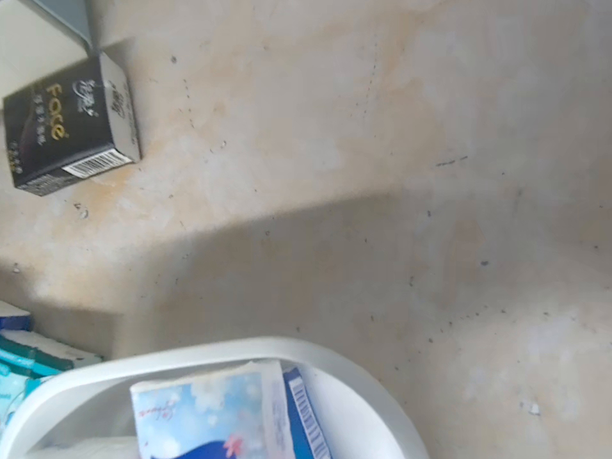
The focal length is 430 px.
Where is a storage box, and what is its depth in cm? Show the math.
Position in the image: (69, 119)
Edges: (7, 148), (131, 102)
Size in the image = √((131 - 7)² + (148 - 102)²) = 132 px
Real size ≈ 6.6 cm
Distance = focal length · real size / size in the image = 430 · 6.6 / 132 = 21.5 cm
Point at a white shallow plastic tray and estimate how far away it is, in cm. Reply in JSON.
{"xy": [78, 407], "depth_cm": 16.5}
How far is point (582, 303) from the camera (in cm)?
16.2
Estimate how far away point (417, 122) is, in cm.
18.1
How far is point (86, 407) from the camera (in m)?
0.17
